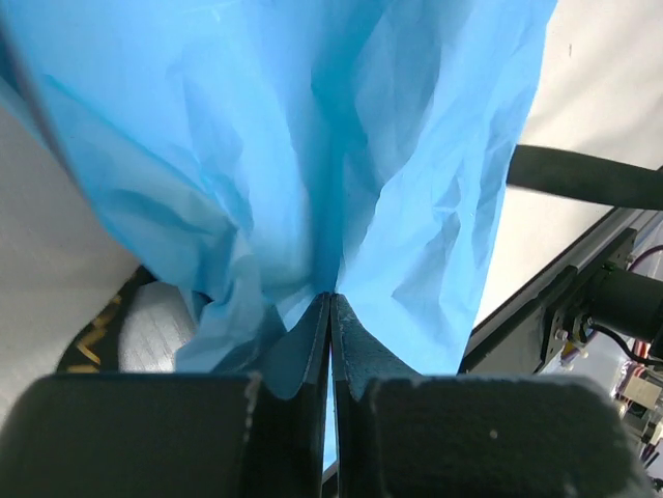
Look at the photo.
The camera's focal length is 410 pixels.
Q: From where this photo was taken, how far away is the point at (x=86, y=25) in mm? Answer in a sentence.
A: The point at (x=86, y=25) lies at roughly 91 mm from the camera.
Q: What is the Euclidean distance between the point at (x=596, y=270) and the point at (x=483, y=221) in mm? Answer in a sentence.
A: The actual distance between the point at (x=596, y=270) and the point at (x=483, y=221) is close to 291 mm.
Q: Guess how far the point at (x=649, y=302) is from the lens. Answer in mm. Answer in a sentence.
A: In camera coordinates, the point at (x=649, y=302) has a depth of 374 mm.
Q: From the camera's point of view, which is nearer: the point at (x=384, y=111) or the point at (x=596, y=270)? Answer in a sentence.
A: Of the point at (x=384, y=111) and the point at (x=596, y=270), the shallower in depth is the point at (x=384, y=111).
